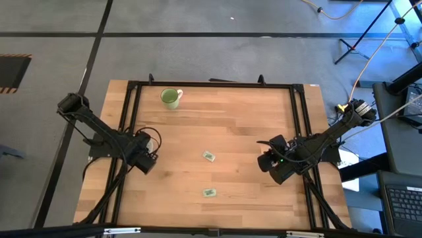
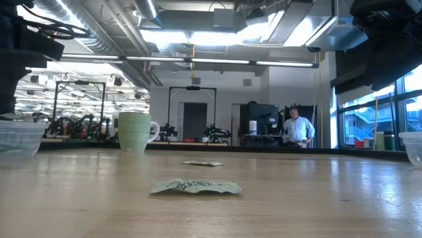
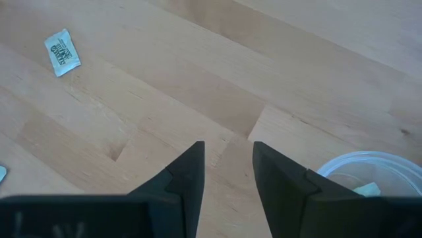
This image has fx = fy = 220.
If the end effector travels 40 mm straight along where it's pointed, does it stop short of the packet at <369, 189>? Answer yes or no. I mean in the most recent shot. yes
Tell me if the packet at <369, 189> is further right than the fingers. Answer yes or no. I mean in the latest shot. yes
